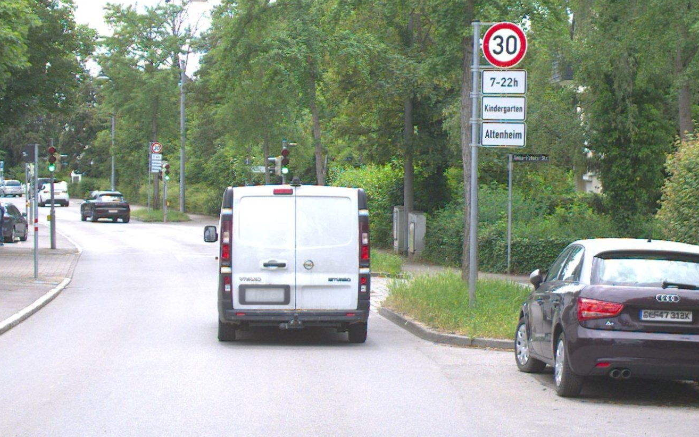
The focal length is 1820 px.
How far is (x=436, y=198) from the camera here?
56670mm

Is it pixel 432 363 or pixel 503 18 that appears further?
pixel 503 18

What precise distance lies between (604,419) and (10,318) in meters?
14.0

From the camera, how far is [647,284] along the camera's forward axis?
15884 millimetres

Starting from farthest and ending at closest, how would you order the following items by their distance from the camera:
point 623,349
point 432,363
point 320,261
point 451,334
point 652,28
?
point 652,28 → point 451,334 → point 320,261 → point 432,363 → point 623,349

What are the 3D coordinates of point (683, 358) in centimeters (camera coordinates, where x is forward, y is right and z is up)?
(1552, 285, -119)

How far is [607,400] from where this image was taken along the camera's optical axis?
16.0 meters

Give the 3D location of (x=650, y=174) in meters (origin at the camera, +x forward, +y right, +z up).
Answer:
(43.45, 7.17, 1.03)

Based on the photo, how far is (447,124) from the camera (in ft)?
180

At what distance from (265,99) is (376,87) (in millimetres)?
9278

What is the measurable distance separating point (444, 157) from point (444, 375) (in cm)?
3456

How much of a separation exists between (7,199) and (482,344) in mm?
38769

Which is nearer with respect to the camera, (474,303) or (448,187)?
(474,303)

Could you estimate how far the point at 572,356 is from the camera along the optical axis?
16.4 m

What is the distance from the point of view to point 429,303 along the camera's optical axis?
2623 centimetres

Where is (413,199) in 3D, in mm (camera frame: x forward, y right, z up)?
(56971, 2011, 583)

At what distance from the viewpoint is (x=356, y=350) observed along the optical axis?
21.0 metres

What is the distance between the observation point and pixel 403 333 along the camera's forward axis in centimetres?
2454

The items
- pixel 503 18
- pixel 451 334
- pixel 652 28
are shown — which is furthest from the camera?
pixel 652 28

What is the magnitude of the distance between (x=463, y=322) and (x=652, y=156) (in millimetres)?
21376

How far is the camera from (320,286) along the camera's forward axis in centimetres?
2127

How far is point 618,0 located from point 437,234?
61.5 ft

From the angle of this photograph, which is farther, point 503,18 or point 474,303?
point 503,18
